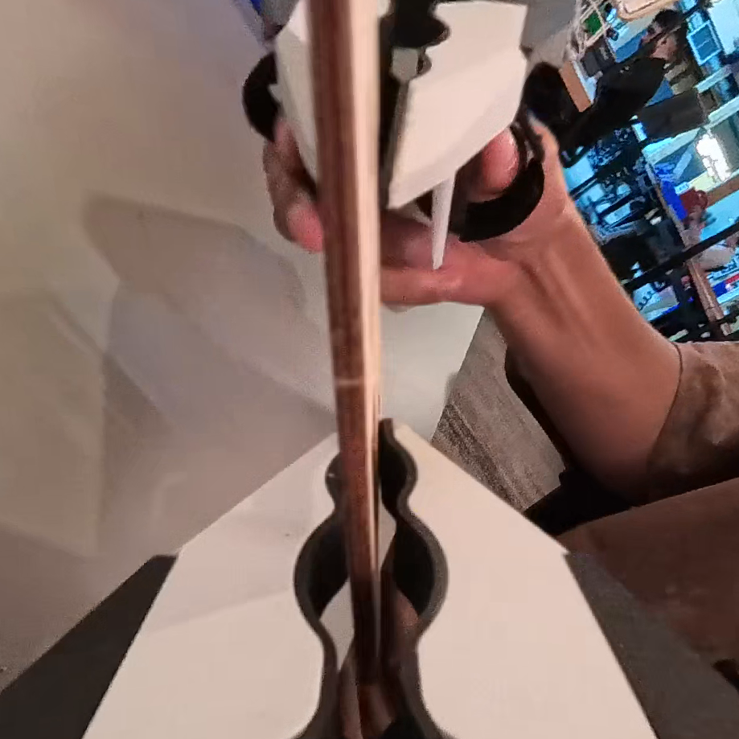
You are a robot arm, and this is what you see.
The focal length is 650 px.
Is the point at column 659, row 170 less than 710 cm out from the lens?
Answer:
yes
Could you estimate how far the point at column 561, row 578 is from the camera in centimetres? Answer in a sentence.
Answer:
The point at column 561, row 578 lies at roughly 8.8 cm from the camera.
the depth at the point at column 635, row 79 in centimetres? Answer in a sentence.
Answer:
Relative to the camera, the point at column 635, row 79 sits at a depth of 315.9 cm.
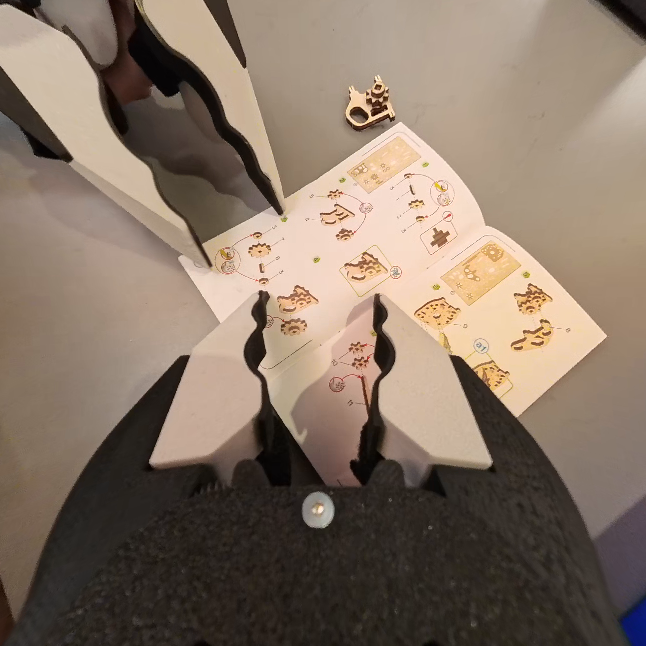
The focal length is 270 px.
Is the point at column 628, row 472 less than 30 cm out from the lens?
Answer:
yes
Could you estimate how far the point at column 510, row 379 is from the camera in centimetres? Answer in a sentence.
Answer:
The point at column 510, row 379 lies at roughly 14.6 cm from the camera.
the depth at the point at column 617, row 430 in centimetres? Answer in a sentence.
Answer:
Relative to the camera, the point at column 617, row 430 sits at a depth of 14.0 cm.
